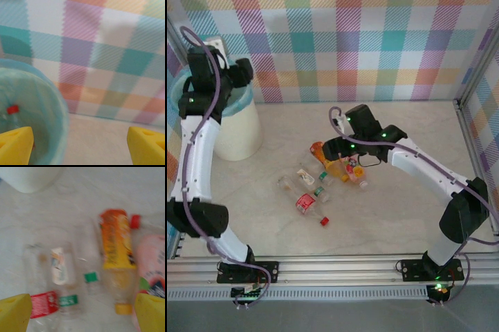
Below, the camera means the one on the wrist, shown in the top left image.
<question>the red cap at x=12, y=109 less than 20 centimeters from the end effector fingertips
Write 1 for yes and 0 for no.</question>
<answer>0</answer>
